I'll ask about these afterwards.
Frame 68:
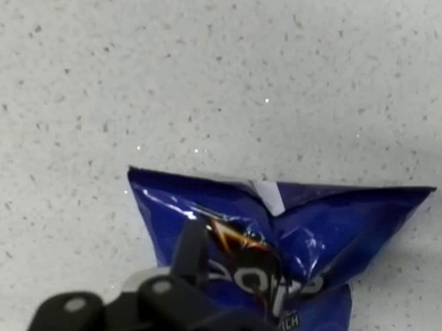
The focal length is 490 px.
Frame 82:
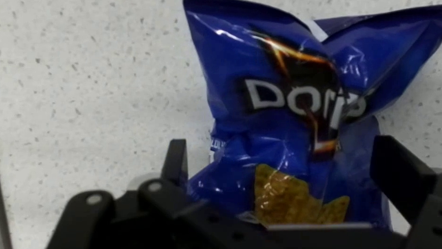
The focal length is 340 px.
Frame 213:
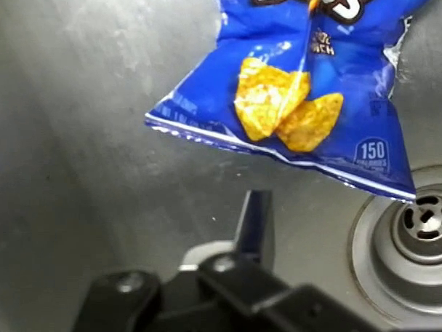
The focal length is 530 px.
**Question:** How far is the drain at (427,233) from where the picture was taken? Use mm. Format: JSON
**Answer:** {"result_mm": 343}

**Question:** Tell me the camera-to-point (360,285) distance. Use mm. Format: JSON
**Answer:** {"result_mm": 343}

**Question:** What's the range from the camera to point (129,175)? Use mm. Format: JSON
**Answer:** {"result_mm": 329}

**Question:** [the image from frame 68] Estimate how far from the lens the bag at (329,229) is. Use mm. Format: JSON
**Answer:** {"result_mm": 201}

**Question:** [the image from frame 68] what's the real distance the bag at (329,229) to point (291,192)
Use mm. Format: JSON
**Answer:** {"result_mm": 29}

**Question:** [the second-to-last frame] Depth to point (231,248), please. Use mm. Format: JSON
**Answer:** {"result_mm": 79}

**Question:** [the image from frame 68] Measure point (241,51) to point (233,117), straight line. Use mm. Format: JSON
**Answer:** {"result_mm": 31}

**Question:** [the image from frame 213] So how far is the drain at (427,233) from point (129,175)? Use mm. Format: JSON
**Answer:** {"result_mm": 197}

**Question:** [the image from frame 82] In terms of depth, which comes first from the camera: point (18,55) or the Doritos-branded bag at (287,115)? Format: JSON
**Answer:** {"result": "Doritos-branded bag at (287,115)"}

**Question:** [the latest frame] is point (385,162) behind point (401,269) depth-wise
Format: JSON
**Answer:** {"result": false}

